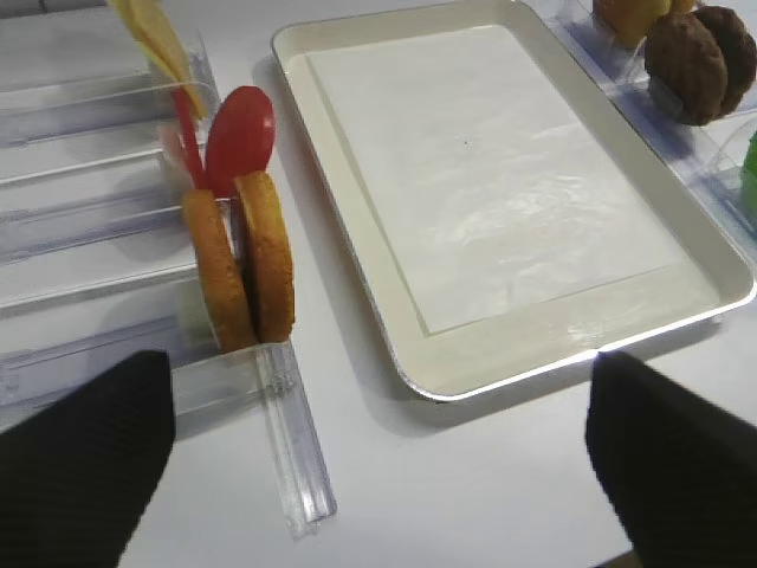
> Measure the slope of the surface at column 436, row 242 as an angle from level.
Approximately 1°
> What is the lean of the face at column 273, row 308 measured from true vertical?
Approximately 23°
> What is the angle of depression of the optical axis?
Approximately 58°
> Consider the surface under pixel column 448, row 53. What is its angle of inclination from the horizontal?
Approximately 1°
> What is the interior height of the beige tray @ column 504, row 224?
Approximately 0.7 inches
